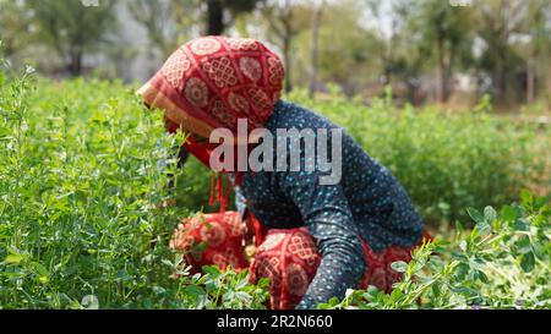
- Teleop here, how wide is the red patterned headscarf located at [216, 87] so I can set the jaws? Tell me briefly.
- The estimated width of the red patterned headscarf located at [216, 87] is 0.27 meters.
- Does the woman located at [288, 198] fit in 0.2 meters of space side to side? True or false?
- false
